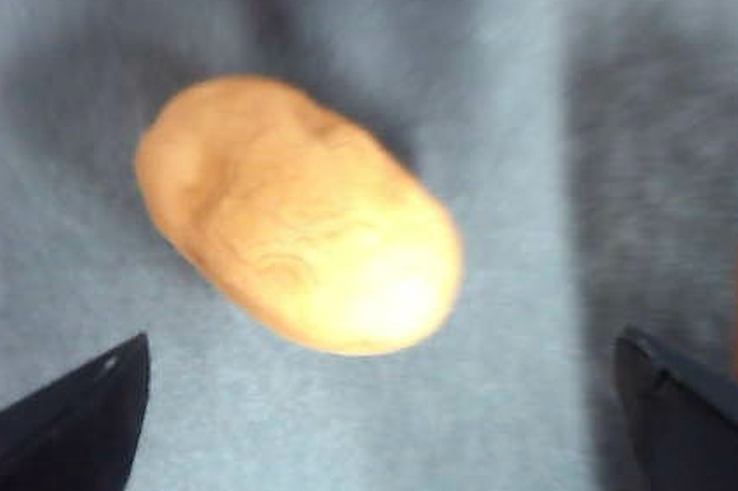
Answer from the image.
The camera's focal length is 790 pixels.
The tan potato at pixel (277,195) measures 59mm across.
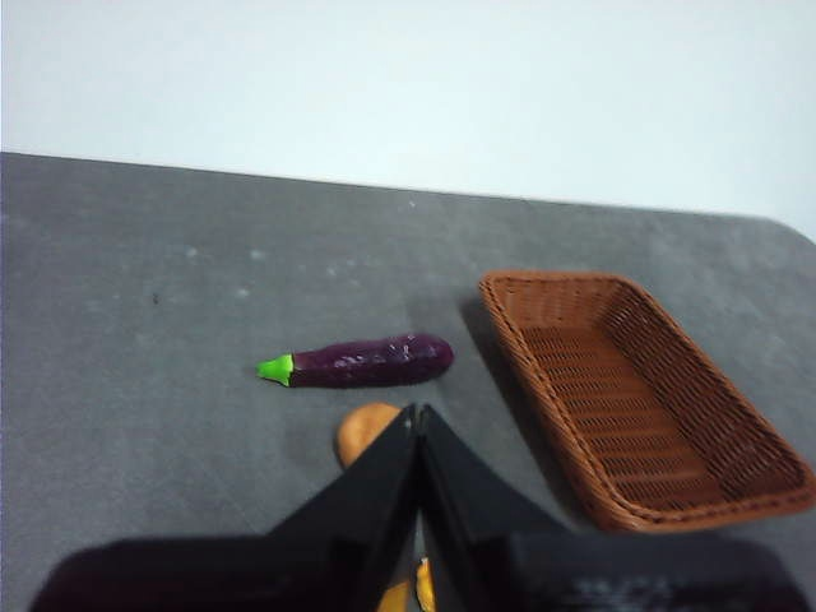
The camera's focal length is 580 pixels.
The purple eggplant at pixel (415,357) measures 38mm across.
